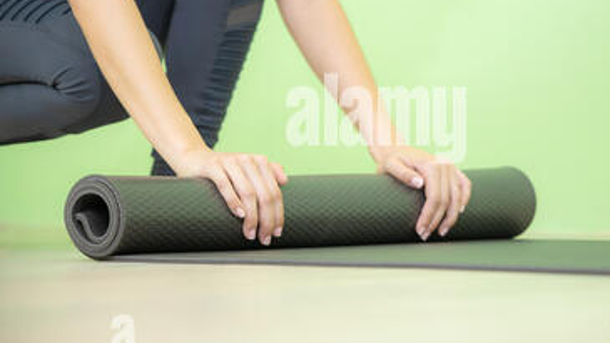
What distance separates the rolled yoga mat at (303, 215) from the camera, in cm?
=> Somewhere near 205.1 cm.
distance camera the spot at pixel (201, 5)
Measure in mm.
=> 2209 mm from the camera.
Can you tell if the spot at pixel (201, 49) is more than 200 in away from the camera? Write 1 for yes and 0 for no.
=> 0
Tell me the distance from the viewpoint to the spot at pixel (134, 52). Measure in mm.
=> 1965 mm from the camera.
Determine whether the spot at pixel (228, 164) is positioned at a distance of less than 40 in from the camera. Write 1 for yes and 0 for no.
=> 0
